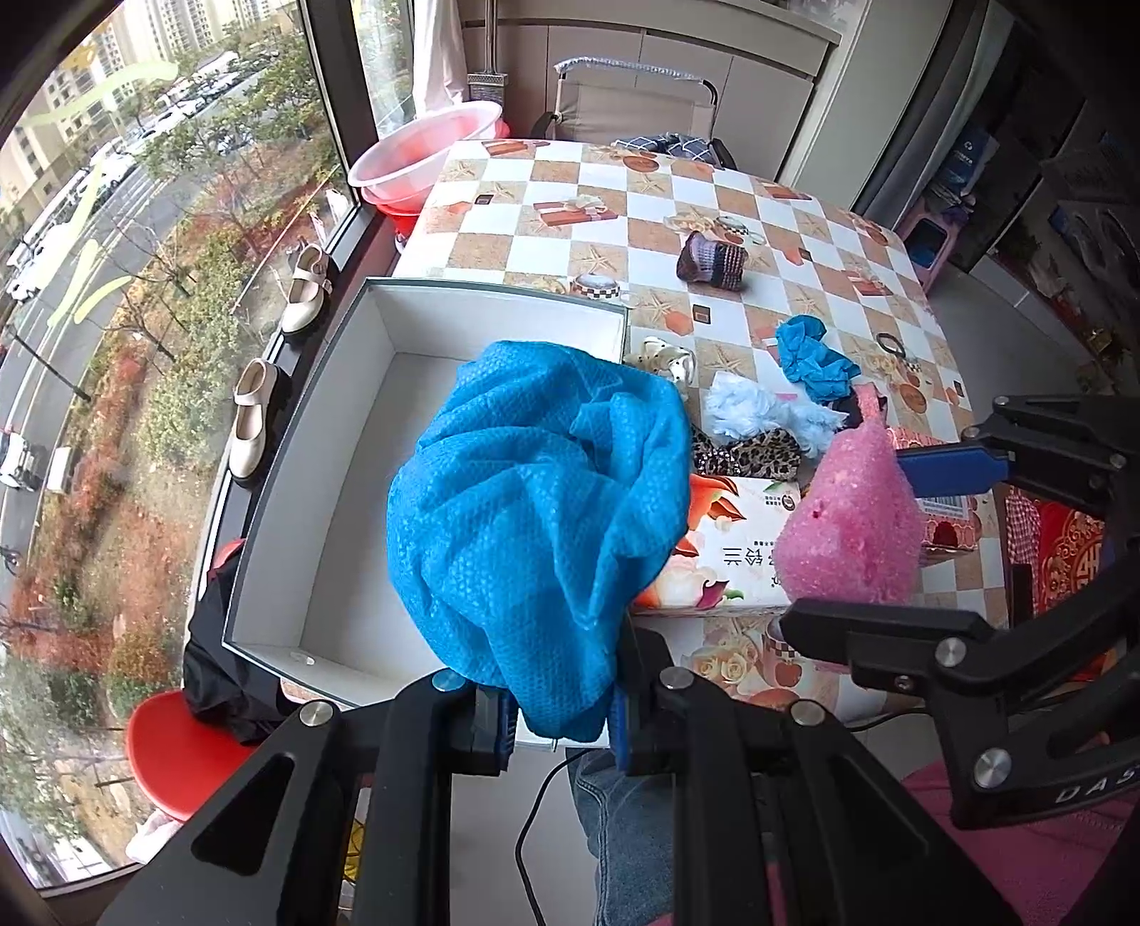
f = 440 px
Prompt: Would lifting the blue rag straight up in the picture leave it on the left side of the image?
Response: no

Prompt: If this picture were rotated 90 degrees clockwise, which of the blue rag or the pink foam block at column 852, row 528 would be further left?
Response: the pink foam block

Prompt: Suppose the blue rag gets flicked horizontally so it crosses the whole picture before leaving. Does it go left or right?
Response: left

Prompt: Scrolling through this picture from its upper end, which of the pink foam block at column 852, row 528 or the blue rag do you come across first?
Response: the blue rag

